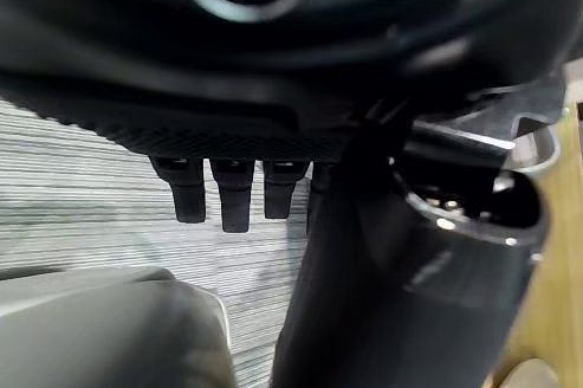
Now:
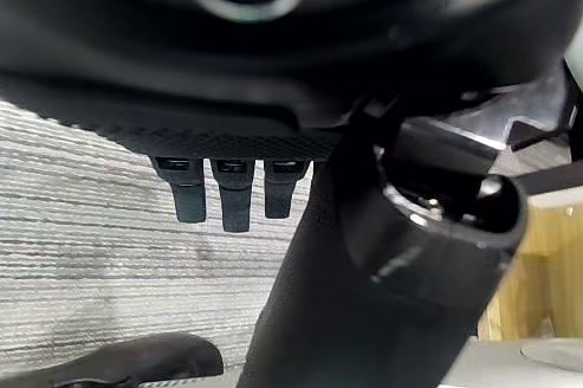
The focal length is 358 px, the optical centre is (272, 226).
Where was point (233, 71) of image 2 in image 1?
on the gripper
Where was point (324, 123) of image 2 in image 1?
on the gripper
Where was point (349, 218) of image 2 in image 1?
on the gripper
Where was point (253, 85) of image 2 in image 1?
on the gripper
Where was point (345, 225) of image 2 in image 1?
on the gripper
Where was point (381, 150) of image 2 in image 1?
on the gripper
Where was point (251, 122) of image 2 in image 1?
on the gripper
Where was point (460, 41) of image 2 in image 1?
on the gripper
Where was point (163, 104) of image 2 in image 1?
on the gripper
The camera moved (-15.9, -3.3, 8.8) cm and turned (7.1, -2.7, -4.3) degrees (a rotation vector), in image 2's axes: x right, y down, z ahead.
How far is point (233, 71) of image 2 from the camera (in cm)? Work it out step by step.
In image 1: it moves with the camera, so can't triangulate
Estimated depth ~ 4.9 cm
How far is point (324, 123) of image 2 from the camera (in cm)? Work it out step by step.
In image 1: it moves with the camera, so can't triangulate
Estimated depth ~ 6.0 cm
